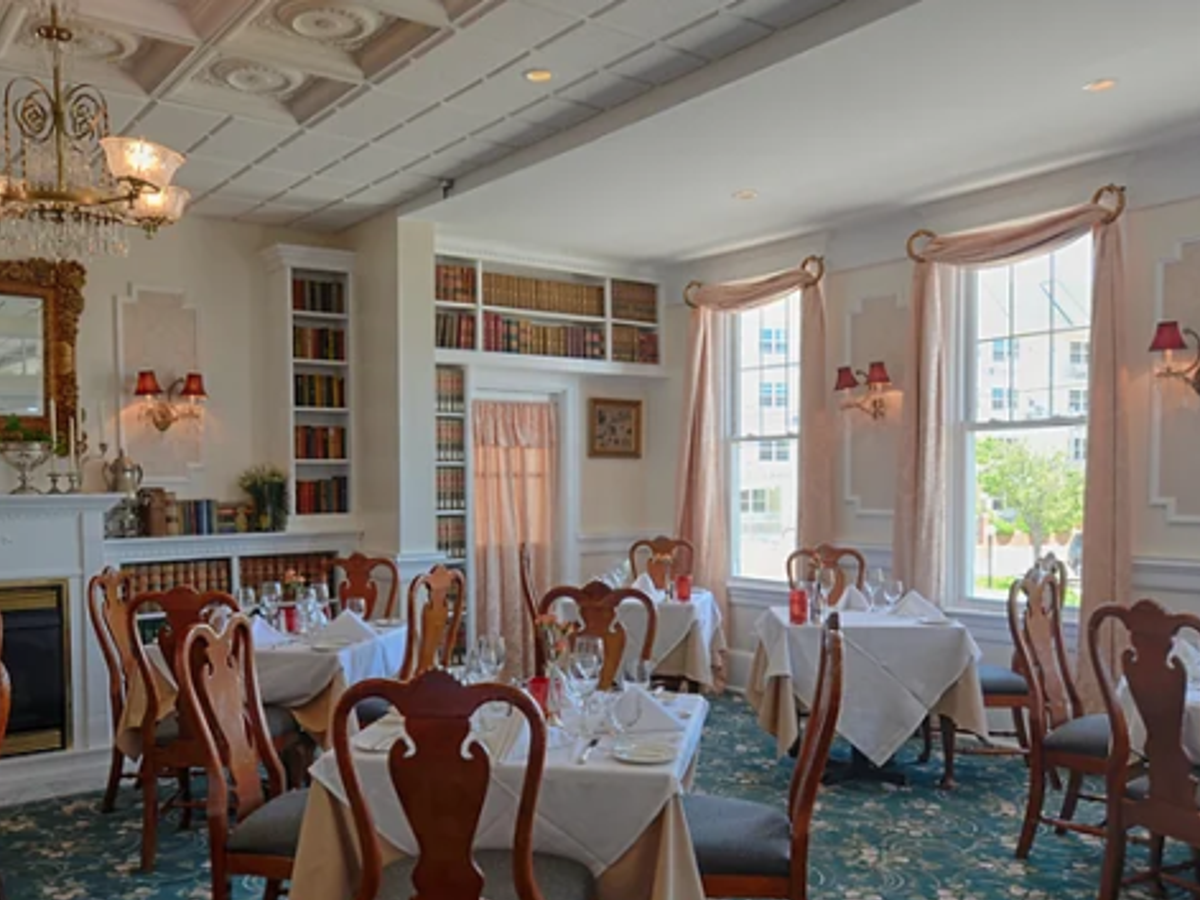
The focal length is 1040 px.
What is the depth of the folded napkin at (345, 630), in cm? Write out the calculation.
Edges: (316, 640), (372, 626)
True size: about 26.2 cm
Size in the image = sqrt((372 - 316)^2 + (640 - 626)^2) = 58 px
Depth = focal length * true size / size in the image = 1040 * 26.2 / 58 = 469.8 cm
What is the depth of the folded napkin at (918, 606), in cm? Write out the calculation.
Edges: (893, 606), (947, 620)
True size: about 27.9 cm
Size in the image = sqrt((947 - 893)^2 + (620 - 606)^2) = 56 px
Depth = focal length * true size / size in the image = 1040 * 27.9 / 56 = 518.1 cm
